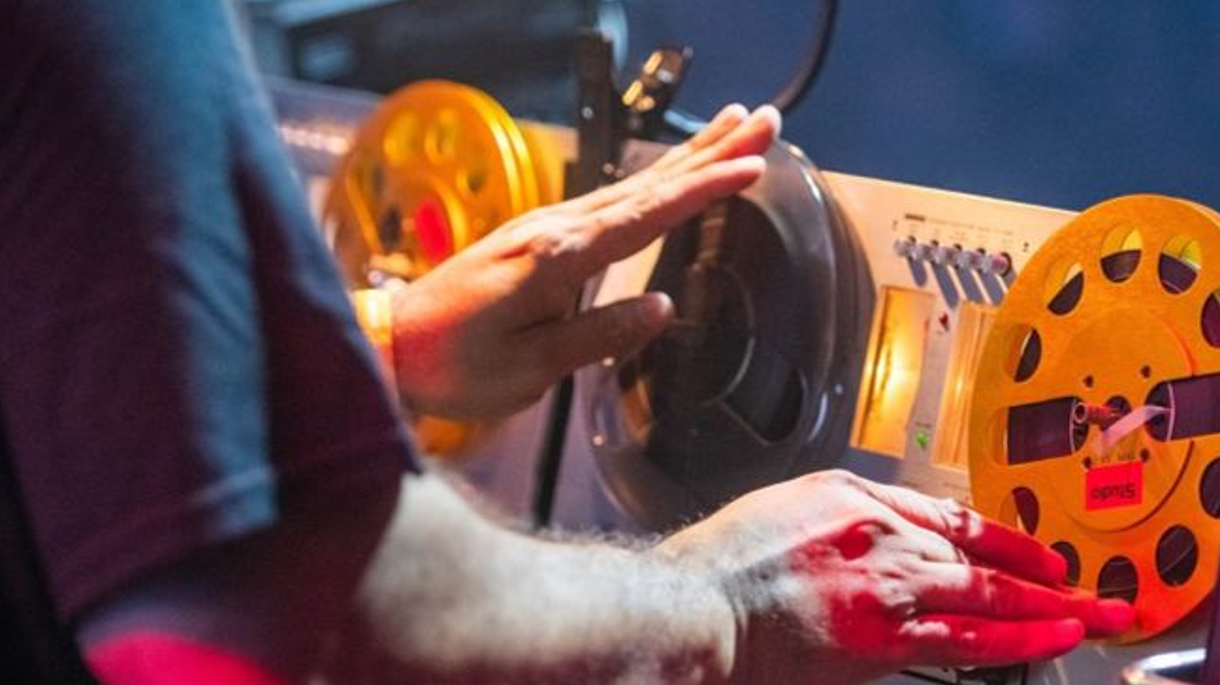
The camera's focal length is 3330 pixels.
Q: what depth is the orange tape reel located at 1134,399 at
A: 4.4 ft
